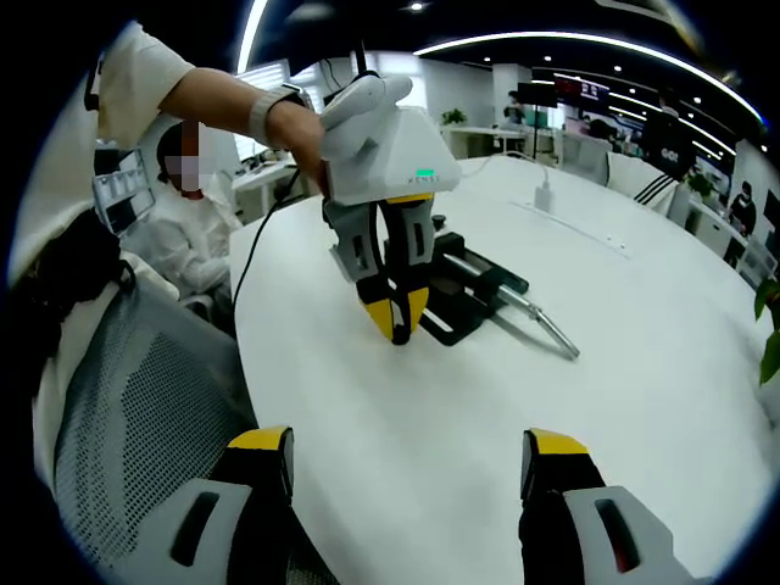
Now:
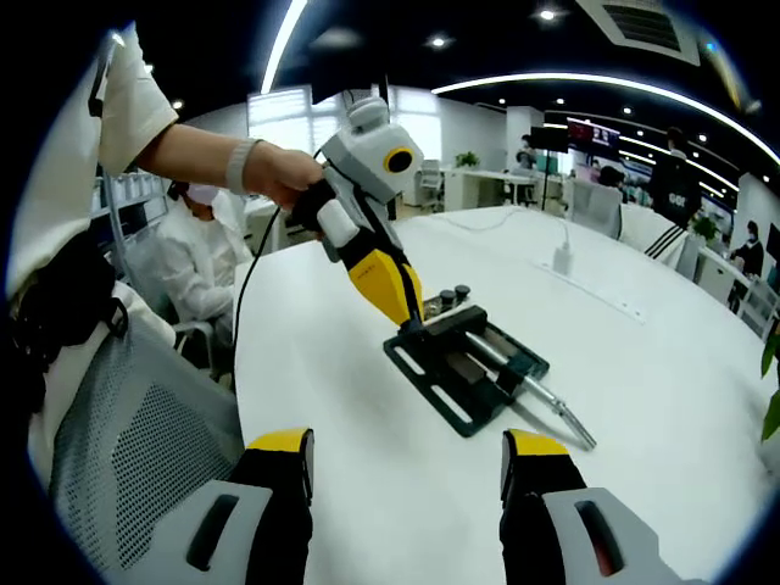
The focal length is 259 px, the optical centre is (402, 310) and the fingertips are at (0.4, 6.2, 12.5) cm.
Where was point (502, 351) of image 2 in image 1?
[480, 268]
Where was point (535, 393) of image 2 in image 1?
[512, 301]
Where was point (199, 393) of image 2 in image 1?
[202, 339]
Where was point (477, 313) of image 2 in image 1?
[454, 238]
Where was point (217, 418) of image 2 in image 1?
[220, 362]
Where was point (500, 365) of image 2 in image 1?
[475, 277]
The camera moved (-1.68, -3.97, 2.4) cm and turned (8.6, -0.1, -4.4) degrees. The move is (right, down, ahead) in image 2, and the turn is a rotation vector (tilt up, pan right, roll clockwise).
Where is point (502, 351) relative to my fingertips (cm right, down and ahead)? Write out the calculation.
Match in image 1: (480, 268)
Lens distortion: too large to triangulate
Depth by eye: about 25.5 cm
Right of the camera: about 10.6 cm
Down from the camera: about 4.3 cm
From the fingertips = (right, down, depth) - fingertips = (10.6, 4.3, 25.5) - (0.4, 6.2, 12.5) = (10.2, -1.9, 13.0) cm
Is that point where the fingertips would close? no
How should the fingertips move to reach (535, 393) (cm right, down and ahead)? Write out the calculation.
Match in image 1: (512, 301)
Lens distortion: too large to triangulate
Depth by eye: about 19.8 cm
Right of the camera: about 11.7 cm
Down from the camera: about 7.3 cm
From the fingertips = (right, down, depth) - fingertips = (11.7, 7.3, 19.8) - (0.4, 6.2, 12.5) = (11.3, 1.1, 7.3) cm
Is that point where the fingertips would close? no
